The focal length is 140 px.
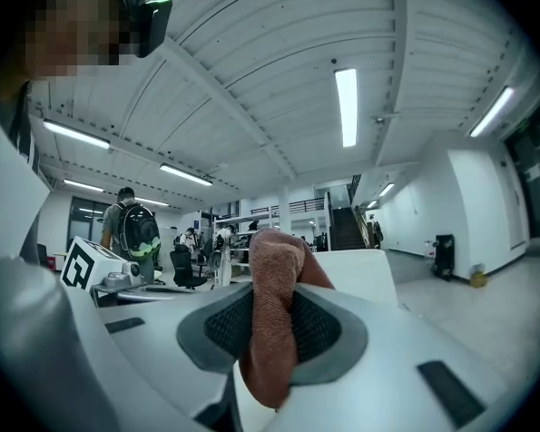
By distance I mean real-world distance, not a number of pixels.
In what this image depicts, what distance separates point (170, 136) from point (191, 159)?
0.752 metres

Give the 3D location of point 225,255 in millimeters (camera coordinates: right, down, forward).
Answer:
(-1098, 973, 3235)

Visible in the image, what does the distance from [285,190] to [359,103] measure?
100.35 inches

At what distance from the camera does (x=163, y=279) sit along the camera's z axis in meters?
3.244

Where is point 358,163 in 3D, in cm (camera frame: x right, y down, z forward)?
(207.1, -123.6, 278.2)

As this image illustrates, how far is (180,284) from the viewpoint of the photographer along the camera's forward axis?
2.197 meters

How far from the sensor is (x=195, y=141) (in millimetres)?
2088

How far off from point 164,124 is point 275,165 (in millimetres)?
2326

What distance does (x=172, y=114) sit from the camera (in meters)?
1.459

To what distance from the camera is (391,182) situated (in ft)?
10.150

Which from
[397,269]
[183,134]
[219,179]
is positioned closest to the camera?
[183,134]

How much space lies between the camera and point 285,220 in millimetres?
3438

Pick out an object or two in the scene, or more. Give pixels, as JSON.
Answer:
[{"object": "cloth", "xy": [272, 306]}, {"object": "shade", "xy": [358, 270]}]

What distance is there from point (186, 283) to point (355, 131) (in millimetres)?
3630

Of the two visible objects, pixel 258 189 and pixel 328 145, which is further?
pixel 258 189

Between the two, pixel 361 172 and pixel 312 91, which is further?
pixel 361 172

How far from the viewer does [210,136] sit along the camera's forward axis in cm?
203.6

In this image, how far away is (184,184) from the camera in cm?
360.6
